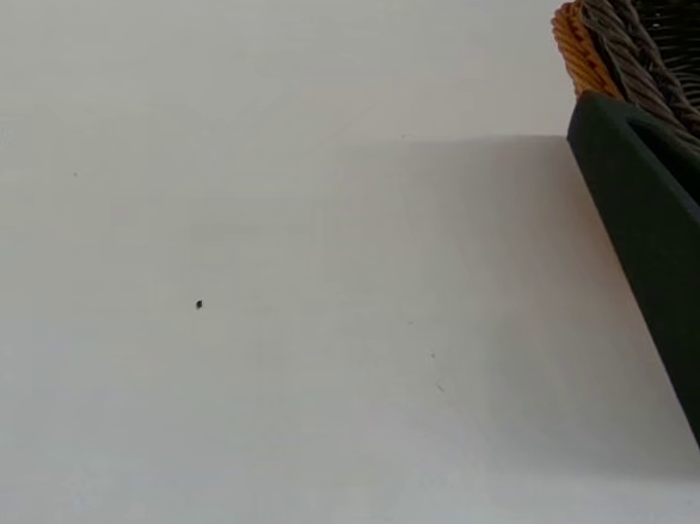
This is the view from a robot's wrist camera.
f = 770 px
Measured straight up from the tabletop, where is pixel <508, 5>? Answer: about 0.0 centimetres
